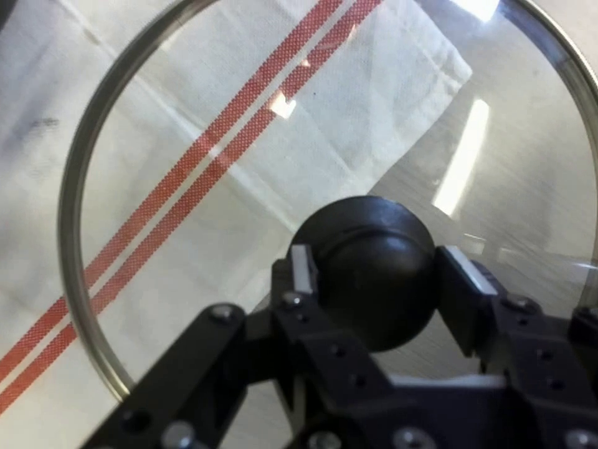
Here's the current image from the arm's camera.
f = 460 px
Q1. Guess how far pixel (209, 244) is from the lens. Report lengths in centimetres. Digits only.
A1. 27.5

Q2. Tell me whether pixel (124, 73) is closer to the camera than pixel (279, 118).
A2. Yes.

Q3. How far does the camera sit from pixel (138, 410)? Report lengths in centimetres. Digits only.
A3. 8.5

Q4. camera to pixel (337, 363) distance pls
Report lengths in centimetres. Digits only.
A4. 9.3

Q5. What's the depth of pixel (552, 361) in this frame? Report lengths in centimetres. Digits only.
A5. 9.5

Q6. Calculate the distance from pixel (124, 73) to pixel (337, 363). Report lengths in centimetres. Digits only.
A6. 15.7

